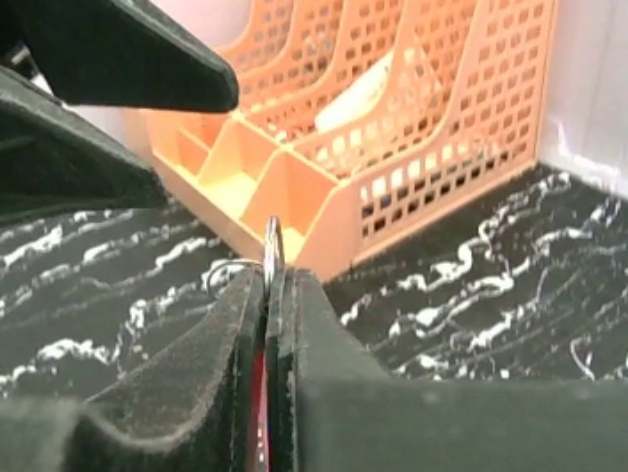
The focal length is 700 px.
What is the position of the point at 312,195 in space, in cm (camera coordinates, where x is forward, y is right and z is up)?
(61.1, -0.2, 3.6)

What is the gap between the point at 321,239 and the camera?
57.7 cm

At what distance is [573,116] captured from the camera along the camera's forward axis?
71.9 cm

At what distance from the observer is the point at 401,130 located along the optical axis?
70.6cm

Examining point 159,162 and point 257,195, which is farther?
point 159,162

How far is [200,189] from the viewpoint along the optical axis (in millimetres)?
672

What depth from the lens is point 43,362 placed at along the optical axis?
1.822ft

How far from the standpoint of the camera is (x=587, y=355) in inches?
20.50

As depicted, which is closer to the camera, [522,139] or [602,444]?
[602,444]

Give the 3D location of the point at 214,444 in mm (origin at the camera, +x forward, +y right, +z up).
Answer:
(68, -10, -20)

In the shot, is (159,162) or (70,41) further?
(159,162)

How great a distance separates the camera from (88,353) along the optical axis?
0.559m

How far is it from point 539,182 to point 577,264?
0.418ft

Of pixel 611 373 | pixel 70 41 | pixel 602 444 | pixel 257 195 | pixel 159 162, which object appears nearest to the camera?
pixel 602 444

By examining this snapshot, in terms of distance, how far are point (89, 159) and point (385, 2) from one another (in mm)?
597

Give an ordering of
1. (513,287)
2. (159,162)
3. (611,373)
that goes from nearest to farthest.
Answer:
(611,373) < (513,287) < (159,162)

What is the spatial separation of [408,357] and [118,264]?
0.285 m

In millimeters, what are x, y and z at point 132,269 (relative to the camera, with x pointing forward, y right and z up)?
(640, -165, -30)

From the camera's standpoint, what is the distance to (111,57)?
8.20 inches

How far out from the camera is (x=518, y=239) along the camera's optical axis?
25.03 inches

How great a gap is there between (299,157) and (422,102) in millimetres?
172

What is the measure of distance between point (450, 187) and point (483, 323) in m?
0.156

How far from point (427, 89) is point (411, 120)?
3.4 centimetres
